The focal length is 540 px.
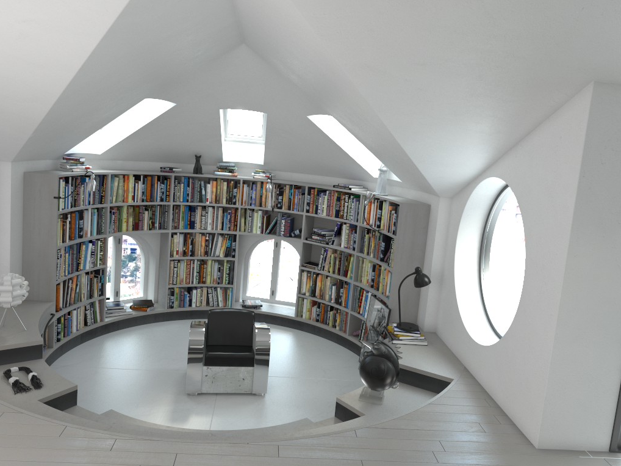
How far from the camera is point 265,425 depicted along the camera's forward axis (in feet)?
16.6

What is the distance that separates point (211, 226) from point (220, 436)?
4.15m

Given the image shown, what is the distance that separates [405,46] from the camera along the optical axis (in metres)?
3.08

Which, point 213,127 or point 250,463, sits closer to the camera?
point 250,463

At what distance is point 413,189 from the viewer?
21.0 feet

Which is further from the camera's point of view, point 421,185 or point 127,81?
point 421,185

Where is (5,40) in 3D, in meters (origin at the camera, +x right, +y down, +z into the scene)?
(-1.83, -1.16, 3.21)

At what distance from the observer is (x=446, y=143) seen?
434 centimetres

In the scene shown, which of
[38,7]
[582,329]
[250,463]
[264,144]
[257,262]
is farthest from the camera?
[257,262]

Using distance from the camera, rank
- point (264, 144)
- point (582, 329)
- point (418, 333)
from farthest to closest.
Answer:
1. point (264, 144)
2. point (418, 333)
3. point (582, 329)

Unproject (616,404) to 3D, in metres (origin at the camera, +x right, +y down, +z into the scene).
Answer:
(2.09, 1.16, 3.73)

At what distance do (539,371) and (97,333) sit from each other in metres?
5.18

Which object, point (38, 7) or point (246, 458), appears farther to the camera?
point (246, 458)

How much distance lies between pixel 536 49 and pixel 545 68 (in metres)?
0.23

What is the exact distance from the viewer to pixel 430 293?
5.86 m

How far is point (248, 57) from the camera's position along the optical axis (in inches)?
222

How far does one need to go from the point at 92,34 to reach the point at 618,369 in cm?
398

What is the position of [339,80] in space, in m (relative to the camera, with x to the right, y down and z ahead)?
(0.20, -1.06, 3.75)

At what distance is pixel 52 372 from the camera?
4.57 m

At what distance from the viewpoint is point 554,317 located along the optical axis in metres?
3.61

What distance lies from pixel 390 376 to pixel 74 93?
3.30 m

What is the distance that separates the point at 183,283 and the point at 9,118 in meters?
3.73

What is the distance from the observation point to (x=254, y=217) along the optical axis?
25.1 ft
